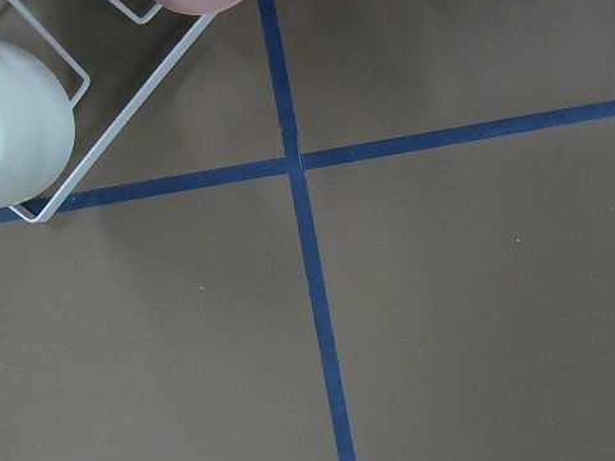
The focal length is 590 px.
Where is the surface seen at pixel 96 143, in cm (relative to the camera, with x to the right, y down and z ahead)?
(-12.3, -5.1, 34.7)

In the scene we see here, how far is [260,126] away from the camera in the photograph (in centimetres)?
34.9

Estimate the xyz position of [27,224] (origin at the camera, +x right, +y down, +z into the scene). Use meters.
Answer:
(-0.163, -0.003, 0.347)

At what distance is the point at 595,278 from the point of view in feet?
1.169

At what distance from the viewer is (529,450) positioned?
1.174 ft

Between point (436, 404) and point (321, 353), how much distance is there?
0.076 metres

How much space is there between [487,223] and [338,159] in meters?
0.097

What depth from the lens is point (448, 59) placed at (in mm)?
351

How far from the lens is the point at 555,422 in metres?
0.358

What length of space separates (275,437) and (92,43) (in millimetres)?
255

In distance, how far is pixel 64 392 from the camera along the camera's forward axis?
13.78 inches

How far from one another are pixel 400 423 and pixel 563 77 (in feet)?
0.755

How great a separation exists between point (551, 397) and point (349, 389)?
0.406 ft

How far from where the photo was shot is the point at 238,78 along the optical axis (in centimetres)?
34.9

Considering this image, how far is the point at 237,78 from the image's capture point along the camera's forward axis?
0.349 metres

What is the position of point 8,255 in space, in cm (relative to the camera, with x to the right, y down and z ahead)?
(-17.4, 1.4, 34.7)

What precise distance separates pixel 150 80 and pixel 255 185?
8.4cm

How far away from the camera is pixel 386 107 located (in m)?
0.351
